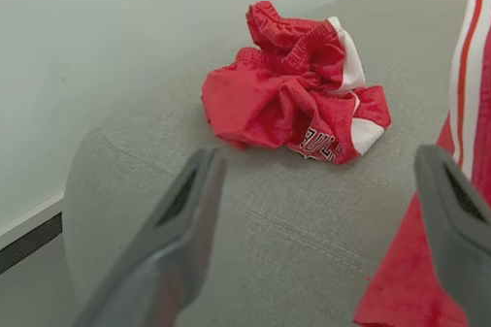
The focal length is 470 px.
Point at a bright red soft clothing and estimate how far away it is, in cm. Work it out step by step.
Position in the image: (288, 98)
Opposite edges: (224, 67), (386, 106)
Apparent size = √((386 − 224)² + (106 − 67)²) = 167 px
Actual size ≈ 15.4 cm
Depth = focal length × actual size / apparent size = 470 × 15.4 / 167 = 43.3 cm
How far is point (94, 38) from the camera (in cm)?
69.9
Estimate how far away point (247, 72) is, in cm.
42.5
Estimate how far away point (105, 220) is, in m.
0.449
